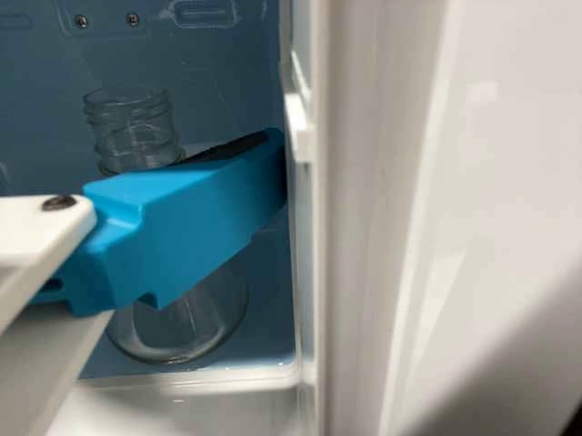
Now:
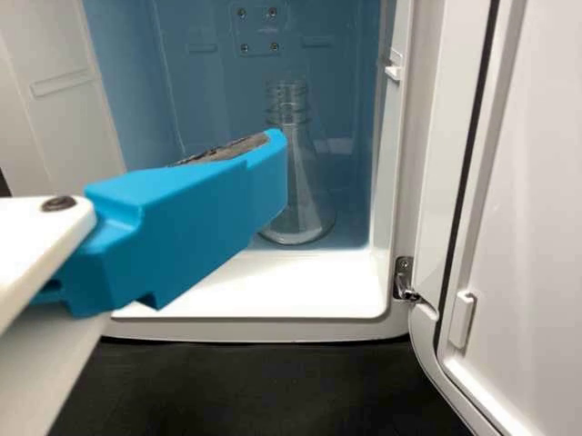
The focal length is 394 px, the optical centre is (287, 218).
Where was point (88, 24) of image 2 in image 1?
out of view
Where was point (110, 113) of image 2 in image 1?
out of view
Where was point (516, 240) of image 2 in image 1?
out of view
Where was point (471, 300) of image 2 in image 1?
out of view
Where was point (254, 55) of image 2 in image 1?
[98, 35]
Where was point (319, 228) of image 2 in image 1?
[221, 321]
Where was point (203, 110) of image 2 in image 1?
[28, 124]
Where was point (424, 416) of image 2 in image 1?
out of view
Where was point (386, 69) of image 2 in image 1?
[287, 105]
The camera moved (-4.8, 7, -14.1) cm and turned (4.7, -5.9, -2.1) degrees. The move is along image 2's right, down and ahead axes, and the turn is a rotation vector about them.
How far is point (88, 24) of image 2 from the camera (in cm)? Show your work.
Match in image 1: out of view, so can't triangulate
Estimated depth ≈ 27.6 cm
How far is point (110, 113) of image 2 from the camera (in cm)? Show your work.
Match in image 1: out of view, so can't triangulate
Estimated depth ≈ 30.1 cm
